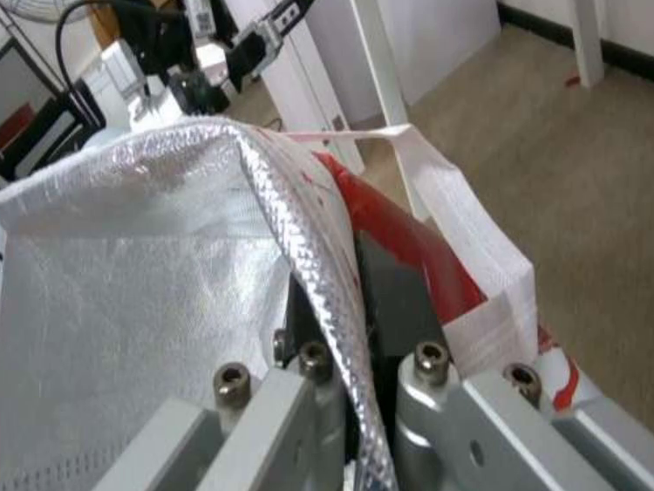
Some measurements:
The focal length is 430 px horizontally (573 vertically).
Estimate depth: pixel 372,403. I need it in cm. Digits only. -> 9.3
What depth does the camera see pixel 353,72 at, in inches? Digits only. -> 60.0
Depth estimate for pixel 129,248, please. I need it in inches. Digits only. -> 6.8
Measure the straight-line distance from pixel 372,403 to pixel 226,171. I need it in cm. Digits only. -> 7.4
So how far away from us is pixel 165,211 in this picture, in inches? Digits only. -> 6.2
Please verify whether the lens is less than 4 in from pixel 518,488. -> Yes.
